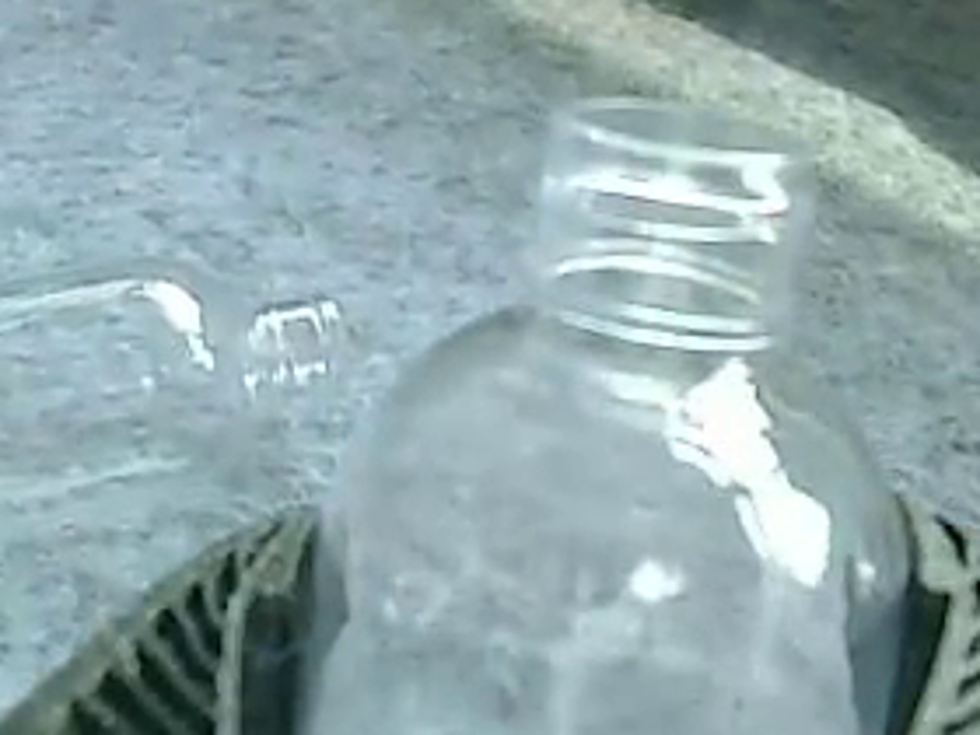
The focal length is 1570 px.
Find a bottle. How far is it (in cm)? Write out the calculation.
Location: (617, 551)
Endpoints: (320, 572), (895, 658)
Apparent size = √((895 − 320)² + (658 − 572)²) = 581 px
Actual size ≈ 3.8 cm
Distance from the camera = focal length × actual size / apparent size = 1570 × 3.8 / 581 = 10.3 cm
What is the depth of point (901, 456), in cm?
30.0
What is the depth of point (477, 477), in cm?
10.0
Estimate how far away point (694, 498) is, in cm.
9.7
